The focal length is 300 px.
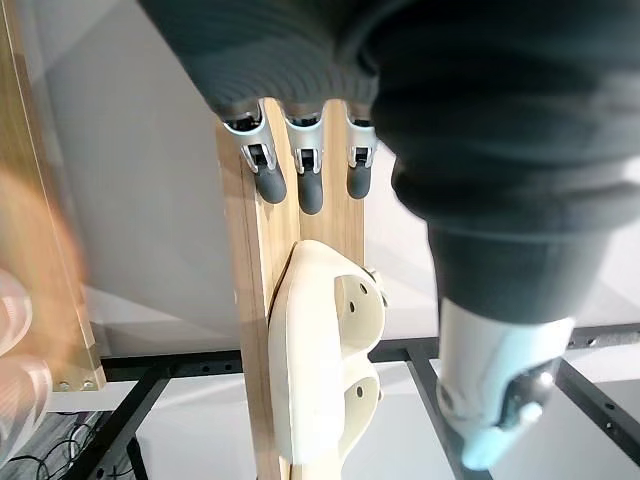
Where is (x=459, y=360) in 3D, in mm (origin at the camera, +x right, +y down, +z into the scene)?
(30, 26, 69)

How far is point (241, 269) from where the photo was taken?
0.135 meters

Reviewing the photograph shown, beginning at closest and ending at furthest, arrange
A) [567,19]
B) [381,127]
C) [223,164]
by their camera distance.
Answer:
[567,19], [381,127], [223,164]

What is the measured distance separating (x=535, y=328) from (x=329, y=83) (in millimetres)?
64

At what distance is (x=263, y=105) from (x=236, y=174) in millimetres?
46

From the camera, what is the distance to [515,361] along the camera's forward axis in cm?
6.1

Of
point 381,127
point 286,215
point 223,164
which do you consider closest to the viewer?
point 381,127

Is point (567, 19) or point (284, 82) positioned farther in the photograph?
point (284, 82)

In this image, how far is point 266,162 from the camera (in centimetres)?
12.6

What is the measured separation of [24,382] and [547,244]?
47.9 centimetres

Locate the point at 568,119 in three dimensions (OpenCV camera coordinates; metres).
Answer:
(0.032, -0.017, 0.040)

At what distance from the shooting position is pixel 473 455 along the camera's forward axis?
8.2cm

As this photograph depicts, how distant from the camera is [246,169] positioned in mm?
134

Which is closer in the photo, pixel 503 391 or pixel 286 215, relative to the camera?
pixel 503 391

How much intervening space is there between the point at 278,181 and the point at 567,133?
11.5 centimetres

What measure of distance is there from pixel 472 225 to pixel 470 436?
0.060 m

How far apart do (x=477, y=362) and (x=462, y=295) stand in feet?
0.057

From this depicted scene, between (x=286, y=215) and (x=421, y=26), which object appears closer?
(x=421, y=26)

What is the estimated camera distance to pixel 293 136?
120mm

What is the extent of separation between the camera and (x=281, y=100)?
73mm

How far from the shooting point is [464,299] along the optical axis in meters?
0.061

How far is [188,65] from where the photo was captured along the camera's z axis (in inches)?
2.51

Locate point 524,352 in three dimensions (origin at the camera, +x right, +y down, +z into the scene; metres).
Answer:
(0.039, 0.020, 0.060)
